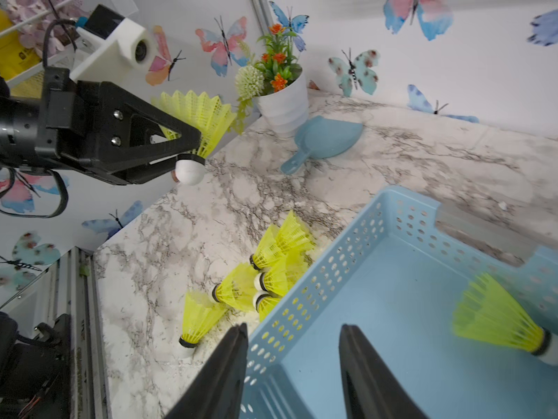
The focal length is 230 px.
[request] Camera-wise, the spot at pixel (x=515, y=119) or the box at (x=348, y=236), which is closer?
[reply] It looks like the box at (x=348, y=236) is nearer.
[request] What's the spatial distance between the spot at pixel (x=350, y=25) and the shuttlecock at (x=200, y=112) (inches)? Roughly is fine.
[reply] Approximately 18 in.
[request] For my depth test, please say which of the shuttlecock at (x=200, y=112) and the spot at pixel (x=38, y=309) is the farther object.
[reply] The spot at pixel (x=38, y=309) sits farther back.
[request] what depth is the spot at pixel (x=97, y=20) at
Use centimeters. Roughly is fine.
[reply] It's roughly 20 cm from the lens.
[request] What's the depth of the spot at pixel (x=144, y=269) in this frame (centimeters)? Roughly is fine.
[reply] Estimated at 48 cm.
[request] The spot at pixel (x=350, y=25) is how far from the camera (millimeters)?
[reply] Its depth is about 482 mm.
